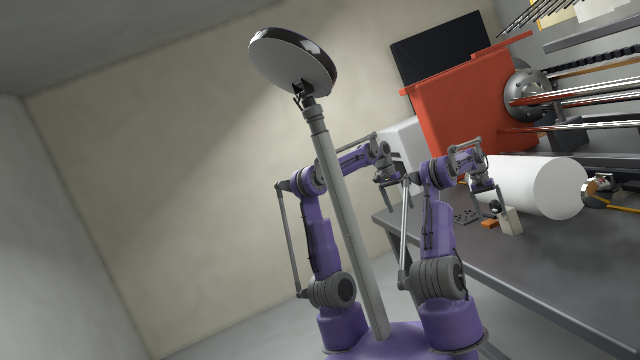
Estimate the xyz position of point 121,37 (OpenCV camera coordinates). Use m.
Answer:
(-1.470, -1.055, 3.314)

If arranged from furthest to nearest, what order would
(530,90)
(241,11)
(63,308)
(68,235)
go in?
1. (241,11)
2. (68,235)
3. (63,308)
4. (530,90)

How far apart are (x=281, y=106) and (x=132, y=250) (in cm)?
185.7

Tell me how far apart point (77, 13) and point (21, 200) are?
1358 millimetres

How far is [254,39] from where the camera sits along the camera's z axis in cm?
113.4

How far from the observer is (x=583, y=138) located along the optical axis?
2325 millimetres

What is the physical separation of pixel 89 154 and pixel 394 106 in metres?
2.789

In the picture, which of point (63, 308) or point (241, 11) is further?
point (241, 11)

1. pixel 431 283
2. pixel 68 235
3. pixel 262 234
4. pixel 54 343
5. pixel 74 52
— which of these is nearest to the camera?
pixel 431 283

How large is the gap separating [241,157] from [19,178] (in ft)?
5.569

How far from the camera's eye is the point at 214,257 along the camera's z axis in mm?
4116

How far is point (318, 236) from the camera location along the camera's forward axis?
4.457ft

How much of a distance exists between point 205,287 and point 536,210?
10.434 feet

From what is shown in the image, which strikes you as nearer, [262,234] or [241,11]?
[241,11]

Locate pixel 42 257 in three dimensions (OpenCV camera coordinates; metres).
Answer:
(-1.875, 0.524, 3.023)

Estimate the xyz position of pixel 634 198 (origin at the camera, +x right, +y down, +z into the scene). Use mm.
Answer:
(1164, 68, 1656)

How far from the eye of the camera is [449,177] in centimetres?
131.6

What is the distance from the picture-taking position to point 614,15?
3243 millimetres

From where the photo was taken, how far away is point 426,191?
129.3 cm

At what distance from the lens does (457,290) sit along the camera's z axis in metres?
1.113

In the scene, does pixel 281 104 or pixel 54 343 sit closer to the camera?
pixel 54 343

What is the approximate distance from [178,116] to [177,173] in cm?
50.7

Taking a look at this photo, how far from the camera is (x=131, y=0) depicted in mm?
2744
